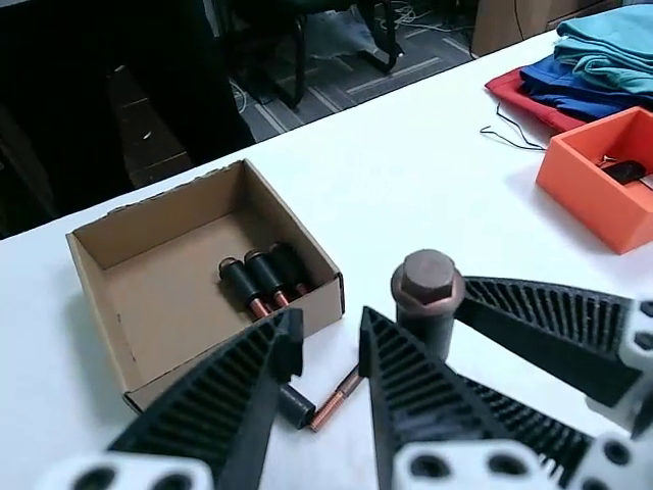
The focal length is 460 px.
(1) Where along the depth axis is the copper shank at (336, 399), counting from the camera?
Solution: Close to 11.6 inches.
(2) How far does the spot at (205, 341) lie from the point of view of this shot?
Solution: Depth: 13.3 inches.
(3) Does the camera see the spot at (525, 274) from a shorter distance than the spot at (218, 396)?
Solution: no
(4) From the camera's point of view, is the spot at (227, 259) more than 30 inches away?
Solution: no
